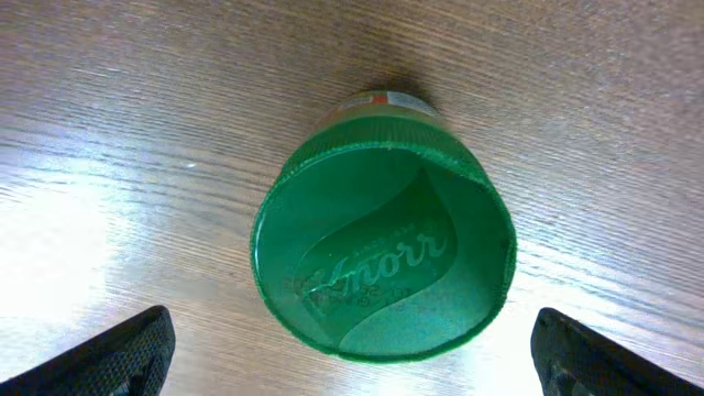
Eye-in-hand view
Q: Shift needed to aim at the green lid located at (383, 248), excluding any forward motion?
Options: right: 0.9 cm, down: 2.3 cm | right: 0.9 cm, up: 2.3 cm
A: right: 0.9 cm, up: 2.3 cm
Q: How far does the green lid located at (383, 248) lie from the point of view of this shot?
Options: 8.8 cm | 41.0 cm | 19.0 cm | 88.3 cm
A: 8.8 cm
